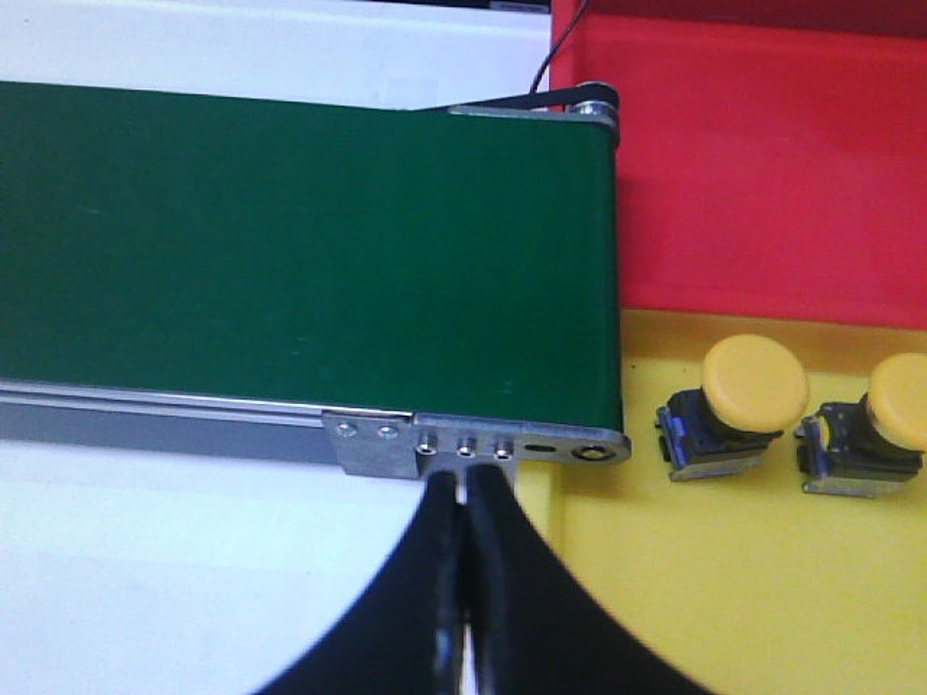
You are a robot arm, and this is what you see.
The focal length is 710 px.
Using the camera axes x right, y forward, z up, what are the x, y, z coordinates of the yellow button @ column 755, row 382 in cm?

10.7, 25.9, -1.9

